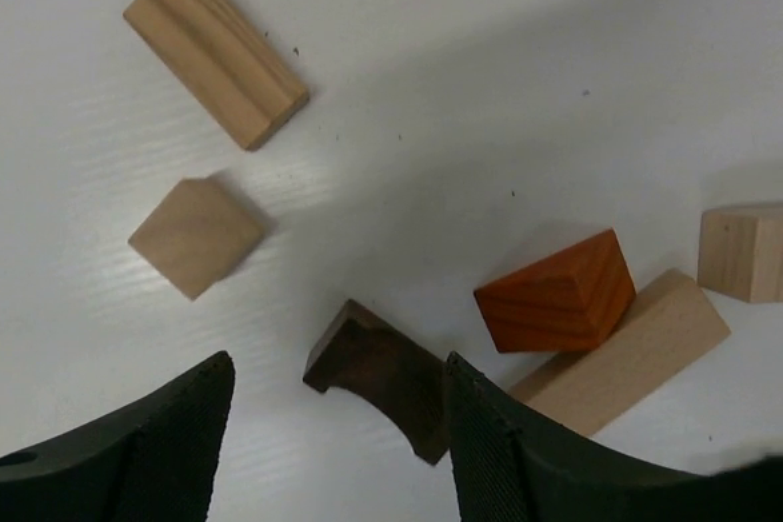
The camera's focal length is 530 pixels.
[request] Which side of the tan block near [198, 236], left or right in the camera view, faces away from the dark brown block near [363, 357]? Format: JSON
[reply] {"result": "left"}
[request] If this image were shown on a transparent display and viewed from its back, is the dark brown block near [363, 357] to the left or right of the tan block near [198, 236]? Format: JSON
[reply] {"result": "left"}
